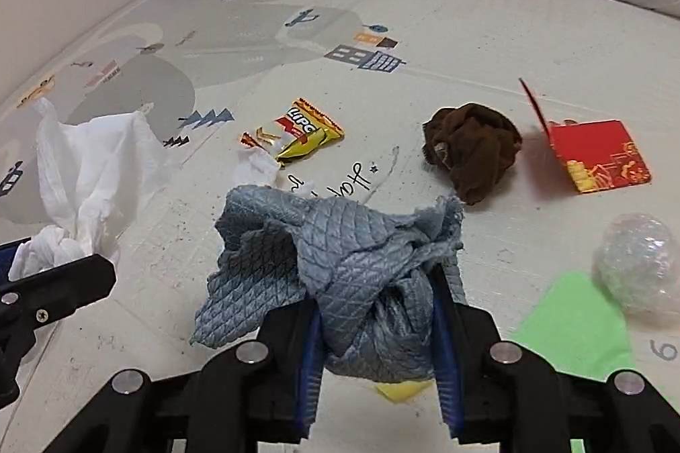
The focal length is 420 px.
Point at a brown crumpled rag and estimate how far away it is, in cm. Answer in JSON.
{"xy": [472, 151], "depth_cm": 31.8}
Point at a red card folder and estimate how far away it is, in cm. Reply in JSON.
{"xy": [600, 158], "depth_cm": 36.2}
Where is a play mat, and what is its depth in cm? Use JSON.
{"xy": [513, 43], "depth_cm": 53.3}
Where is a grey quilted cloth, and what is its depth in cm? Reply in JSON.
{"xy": [331, 258], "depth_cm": 9.5}
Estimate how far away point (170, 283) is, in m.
0.306
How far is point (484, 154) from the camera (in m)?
0.317
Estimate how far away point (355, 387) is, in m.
0.248
